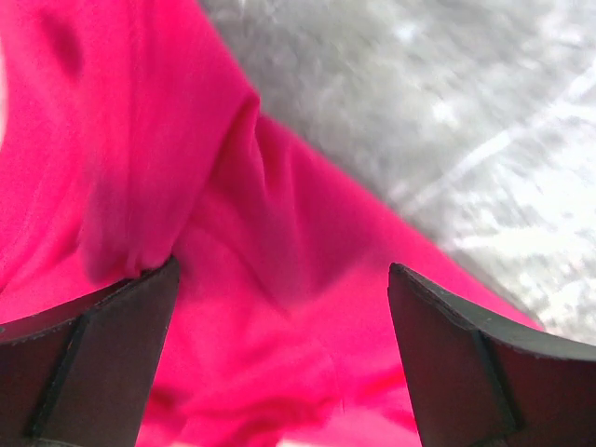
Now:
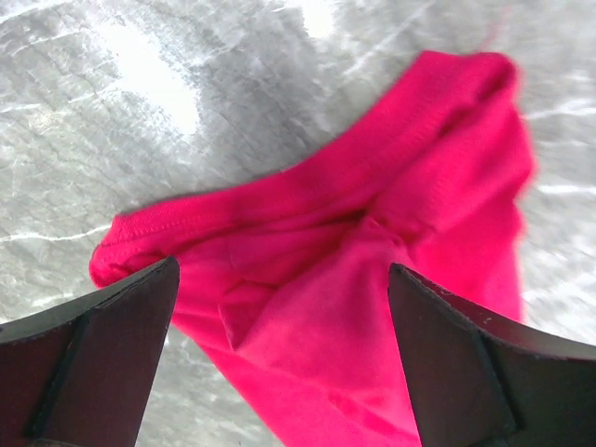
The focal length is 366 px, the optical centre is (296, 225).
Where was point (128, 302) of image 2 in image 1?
on the gripper
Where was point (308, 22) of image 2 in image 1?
out of view
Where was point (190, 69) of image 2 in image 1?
out of view
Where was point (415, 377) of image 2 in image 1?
on the gripper
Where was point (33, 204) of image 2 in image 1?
out of view
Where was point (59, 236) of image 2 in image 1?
out of view
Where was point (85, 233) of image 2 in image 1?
out of view
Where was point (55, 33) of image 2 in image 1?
out of view
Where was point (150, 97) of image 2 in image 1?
out of view
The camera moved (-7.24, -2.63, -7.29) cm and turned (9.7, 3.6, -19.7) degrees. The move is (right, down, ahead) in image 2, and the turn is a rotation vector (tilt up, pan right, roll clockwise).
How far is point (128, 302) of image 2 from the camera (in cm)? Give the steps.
Match in image 1: it moves with the camera, so can't triangulate
Depth by eye ≈ 10.6 cm
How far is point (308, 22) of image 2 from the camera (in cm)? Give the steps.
Match in image 1: out of view, so can't triangulate
Depth by eye ≈ 16.0 cm
